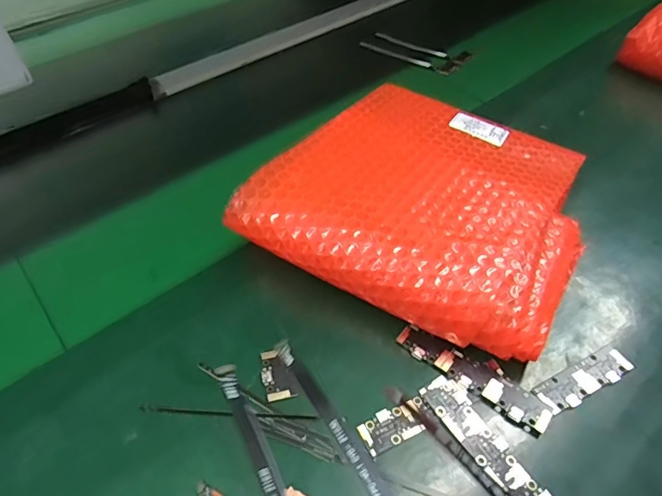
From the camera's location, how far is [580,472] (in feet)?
0.936

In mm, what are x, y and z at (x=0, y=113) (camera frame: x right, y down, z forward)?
(-818, -333, 1161)

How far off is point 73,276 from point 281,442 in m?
0.235

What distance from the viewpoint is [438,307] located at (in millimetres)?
317

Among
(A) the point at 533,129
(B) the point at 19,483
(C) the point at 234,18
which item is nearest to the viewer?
(B) the point at 19,483

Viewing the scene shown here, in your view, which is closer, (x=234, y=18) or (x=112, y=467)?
(x=112, y=467)

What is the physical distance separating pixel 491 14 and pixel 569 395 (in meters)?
0.739

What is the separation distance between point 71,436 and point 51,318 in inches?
4.37

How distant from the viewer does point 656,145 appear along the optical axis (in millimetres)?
512

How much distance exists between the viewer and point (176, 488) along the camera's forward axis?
281 mm

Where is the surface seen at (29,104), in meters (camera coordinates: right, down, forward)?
(-0.754, -0.361, 1.176)

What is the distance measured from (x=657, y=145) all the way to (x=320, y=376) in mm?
454

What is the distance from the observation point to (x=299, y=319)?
351 millimetres

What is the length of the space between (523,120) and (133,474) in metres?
0.498

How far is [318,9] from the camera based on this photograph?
1.224 m

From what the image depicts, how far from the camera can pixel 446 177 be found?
0.381m

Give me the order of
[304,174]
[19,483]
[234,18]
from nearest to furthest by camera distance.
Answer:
[19,483]
[304,174]
[234,18]

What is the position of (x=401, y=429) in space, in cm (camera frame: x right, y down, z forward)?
(4.5, 11.6, 30.0)

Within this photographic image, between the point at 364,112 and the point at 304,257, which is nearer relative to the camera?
the point at 304,257

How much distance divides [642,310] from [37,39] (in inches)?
53.66

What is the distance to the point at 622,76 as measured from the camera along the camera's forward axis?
54.4 centimetres

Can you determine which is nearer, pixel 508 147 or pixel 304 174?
pixel 304 174

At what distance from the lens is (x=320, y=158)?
1.259ft
